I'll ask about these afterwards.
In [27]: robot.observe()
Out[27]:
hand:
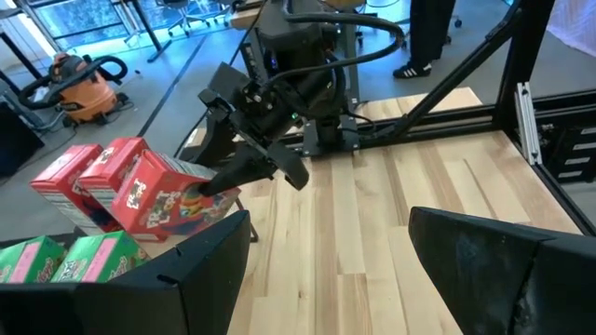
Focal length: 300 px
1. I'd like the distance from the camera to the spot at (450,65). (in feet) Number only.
8.3
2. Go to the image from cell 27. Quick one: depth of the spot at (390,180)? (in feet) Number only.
2.0
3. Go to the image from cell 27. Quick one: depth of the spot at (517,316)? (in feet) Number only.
0.2
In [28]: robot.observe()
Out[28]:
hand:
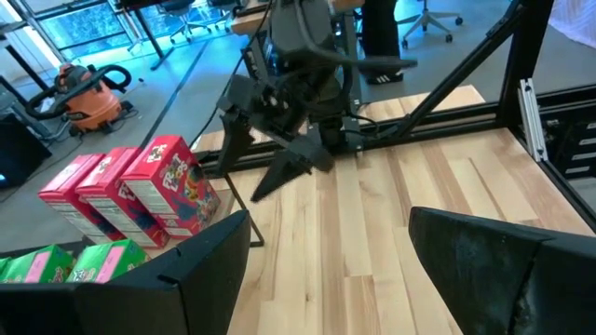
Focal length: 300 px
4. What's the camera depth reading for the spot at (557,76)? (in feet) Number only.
7.1
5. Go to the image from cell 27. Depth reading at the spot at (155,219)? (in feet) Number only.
1.0
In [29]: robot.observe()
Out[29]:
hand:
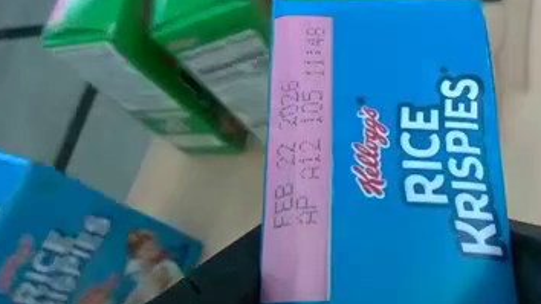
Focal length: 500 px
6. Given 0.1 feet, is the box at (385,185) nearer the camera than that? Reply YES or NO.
NO
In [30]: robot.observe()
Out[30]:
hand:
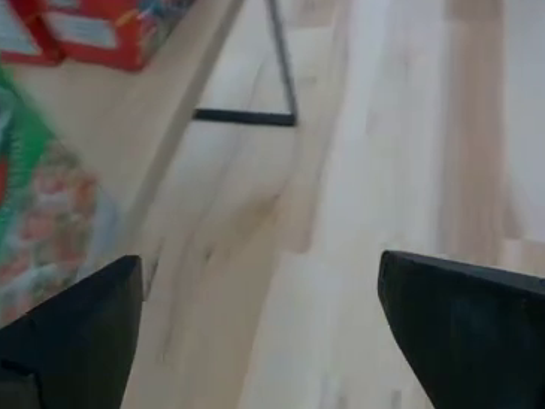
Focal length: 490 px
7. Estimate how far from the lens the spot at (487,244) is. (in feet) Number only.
1.0
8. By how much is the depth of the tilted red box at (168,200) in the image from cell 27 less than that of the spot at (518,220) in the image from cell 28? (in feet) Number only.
0.6
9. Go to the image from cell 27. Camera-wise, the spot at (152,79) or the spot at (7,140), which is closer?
spot at (7,140)
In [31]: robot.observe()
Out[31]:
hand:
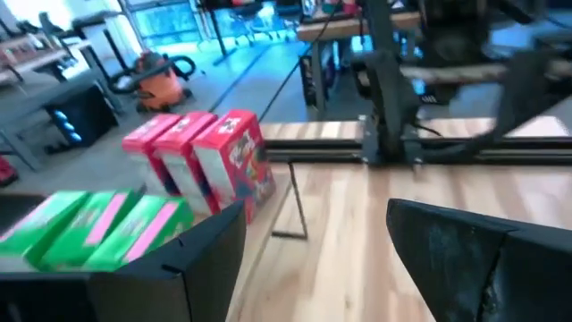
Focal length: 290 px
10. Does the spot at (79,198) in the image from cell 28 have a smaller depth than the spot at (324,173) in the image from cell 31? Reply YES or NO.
YES
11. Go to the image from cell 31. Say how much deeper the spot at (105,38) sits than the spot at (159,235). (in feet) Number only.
11.3
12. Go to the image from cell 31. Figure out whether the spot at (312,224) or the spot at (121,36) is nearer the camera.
spot at (312,224)
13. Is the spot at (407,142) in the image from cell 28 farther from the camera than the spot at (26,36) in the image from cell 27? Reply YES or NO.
NO
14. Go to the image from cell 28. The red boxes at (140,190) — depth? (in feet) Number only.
1.1
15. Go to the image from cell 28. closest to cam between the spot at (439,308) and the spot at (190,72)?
spot at (439,308)
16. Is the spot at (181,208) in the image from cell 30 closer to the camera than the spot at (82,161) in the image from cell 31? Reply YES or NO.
YES
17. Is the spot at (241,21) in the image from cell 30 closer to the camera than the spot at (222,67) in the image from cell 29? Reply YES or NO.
NO
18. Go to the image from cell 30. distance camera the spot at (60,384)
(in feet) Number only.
0.2
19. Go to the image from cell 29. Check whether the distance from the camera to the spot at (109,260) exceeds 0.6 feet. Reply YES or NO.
YES
